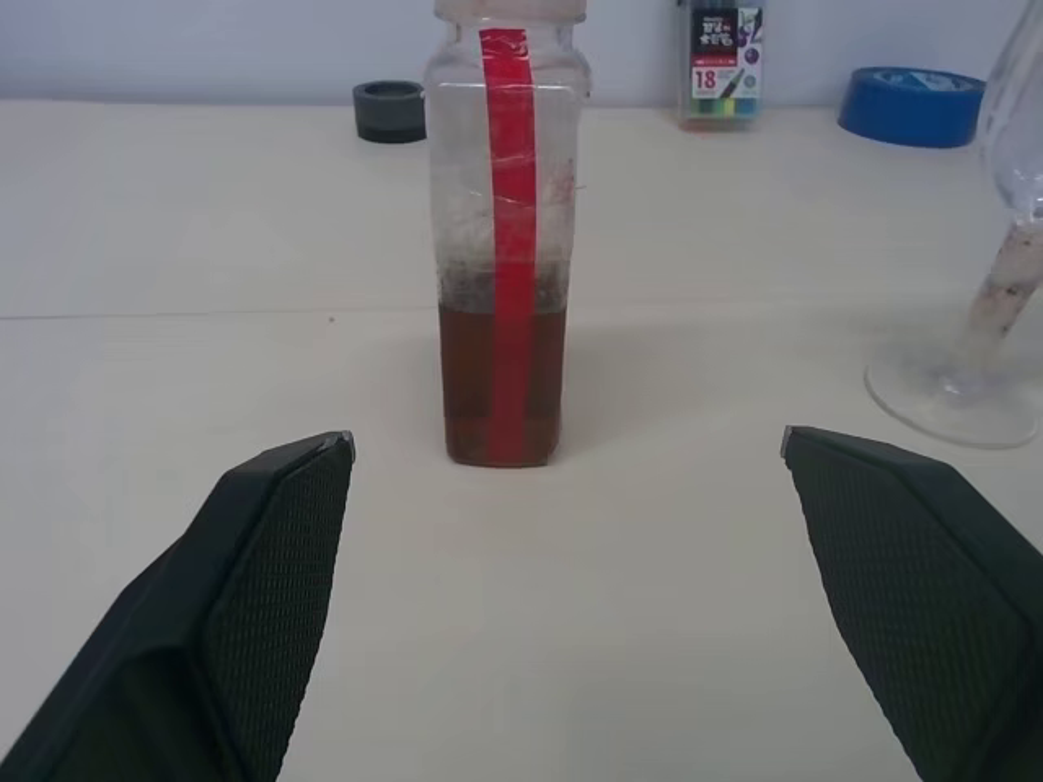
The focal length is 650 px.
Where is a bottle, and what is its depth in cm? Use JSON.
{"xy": [509, 80], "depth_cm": 16.2}
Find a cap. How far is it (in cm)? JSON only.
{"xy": [388, 106], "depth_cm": 50.1}
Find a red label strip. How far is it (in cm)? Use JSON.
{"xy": [506, 48], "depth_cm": 16.3}
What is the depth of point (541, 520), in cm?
21.8
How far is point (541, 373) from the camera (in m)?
0.21
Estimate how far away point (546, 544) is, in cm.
21.0
